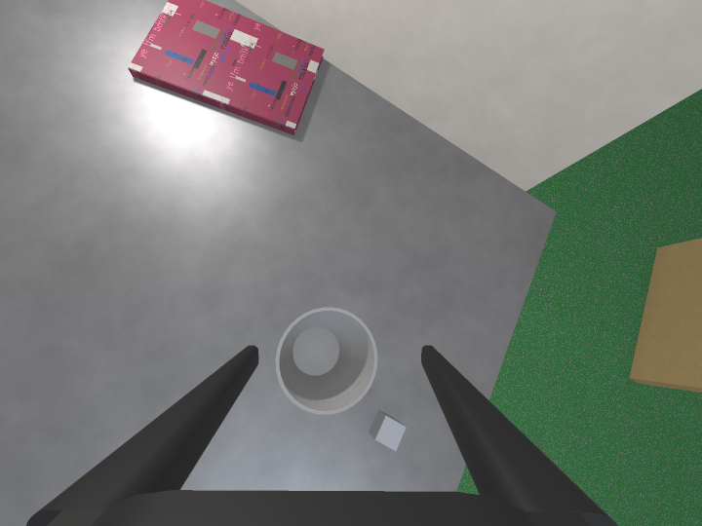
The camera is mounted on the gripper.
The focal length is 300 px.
Operator: The cup at pixel (326, 360) or the spot at (551, 184): which one is farther away from the camera?
Robot: spot at (551, 184)
Operator: What depth would a depth sensor at the camera report for the book at pixel (229, 62) (centimeters)?
Robot: 40.9
Operator: Which has more distance from the camera: the spot at (324, 333) or the spot at (485, 147)?
Robot: spot at (485, 147)
Operator: Between the spot at (553, 23) and the block at pixel (387, 430), which is at greater depth?
Robot: spot at (553, 23)
Operator: How far off is the block at pixel (387, 430) from the cup at pixel (326, 360) (centimeters)?
Robot: 10.2
Operator: Guess how far the spot at (415, 173) is from the lens. Use centimeters.
Robot: 44.9
